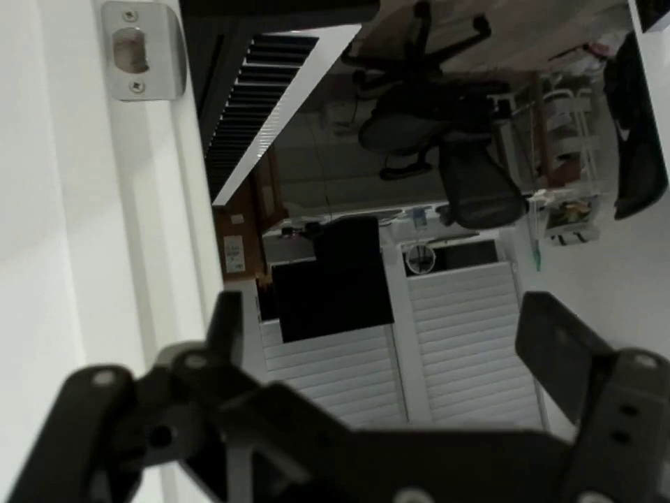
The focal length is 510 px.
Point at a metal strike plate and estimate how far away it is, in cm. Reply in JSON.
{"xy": [162, 53], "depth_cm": 28.2}
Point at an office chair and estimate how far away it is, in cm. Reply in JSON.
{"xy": [478, 188], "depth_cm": 246.5}
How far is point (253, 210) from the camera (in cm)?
313.5
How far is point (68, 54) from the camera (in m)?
0.26
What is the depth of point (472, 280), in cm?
385.0
